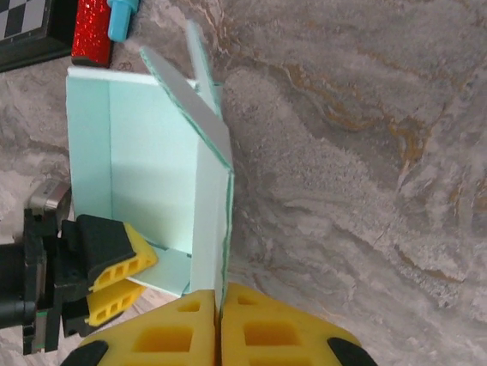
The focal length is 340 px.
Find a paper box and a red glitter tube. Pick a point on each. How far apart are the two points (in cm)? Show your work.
Paper box: pixel (153, 167), depth ≈ 26.3 cm
Red glitter tube: pixel (91, 49), depth ≈ 35.5 cm
Difference across the image ≈ 15.3 cm
Depth difference = 35.5 − 26.3 = 9.2 cm
Straight-line distance = √(difference across the image² + depth difference²) = √(15.3² + 9.2²) = 17.9 cm
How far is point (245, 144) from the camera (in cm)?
28.4
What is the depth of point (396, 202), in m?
0.223
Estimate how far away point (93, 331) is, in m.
0.261
